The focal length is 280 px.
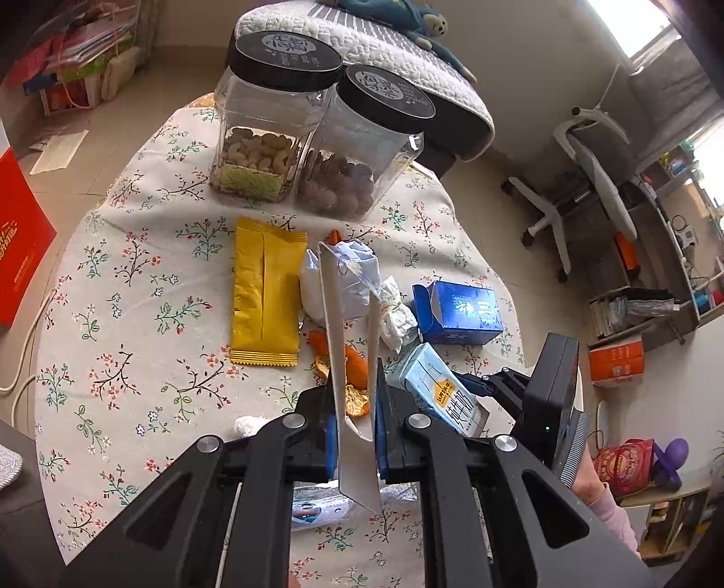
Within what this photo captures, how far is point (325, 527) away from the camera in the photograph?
187 millimetres

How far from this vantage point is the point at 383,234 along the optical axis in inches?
12.27

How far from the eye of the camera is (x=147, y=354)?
7.15 inches

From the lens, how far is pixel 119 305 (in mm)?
181

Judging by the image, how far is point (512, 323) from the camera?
1.267ft

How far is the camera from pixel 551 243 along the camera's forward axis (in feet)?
3.954

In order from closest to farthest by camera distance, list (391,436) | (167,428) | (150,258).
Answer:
1. (391,436)
2. (167,428)
3. (150,258)

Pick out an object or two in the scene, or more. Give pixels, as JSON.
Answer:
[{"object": "red box", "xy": [18, 253]}, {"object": "office chair", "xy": [597, 181]}]

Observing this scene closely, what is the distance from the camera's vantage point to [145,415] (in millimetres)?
163

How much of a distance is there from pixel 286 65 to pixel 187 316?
0.699 feet

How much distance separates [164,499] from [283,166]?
0.899ft

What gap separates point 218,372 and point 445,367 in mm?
208

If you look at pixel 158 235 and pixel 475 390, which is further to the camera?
pixel 475 390

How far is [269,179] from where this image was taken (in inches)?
9.96

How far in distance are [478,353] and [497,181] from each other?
3.828 feet

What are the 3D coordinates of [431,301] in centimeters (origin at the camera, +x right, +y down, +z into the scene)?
(7.8, 0.2, 28.3)

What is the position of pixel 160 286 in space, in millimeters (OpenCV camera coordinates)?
(-175, -12, 205)

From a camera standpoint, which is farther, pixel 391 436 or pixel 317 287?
pixel 317 287
